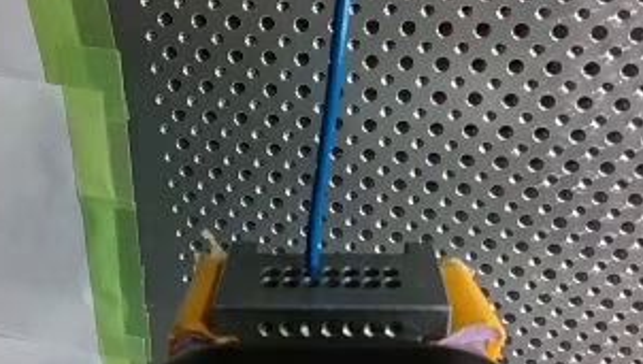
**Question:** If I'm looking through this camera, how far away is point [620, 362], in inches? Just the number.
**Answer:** 17.7

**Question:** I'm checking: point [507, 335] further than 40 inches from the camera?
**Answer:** No

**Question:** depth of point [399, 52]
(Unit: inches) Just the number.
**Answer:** 14.3

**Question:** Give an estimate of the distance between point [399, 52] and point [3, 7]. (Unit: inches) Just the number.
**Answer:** 9.4

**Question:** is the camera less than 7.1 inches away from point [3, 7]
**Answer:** No

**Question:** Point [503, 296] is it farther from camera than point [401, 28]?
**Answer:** Yes

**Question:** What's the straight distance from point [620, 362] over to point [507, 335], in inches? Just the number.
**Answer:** 3.1

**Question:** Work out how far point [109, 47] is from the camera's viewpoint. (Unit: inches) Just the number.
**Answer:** 15.3

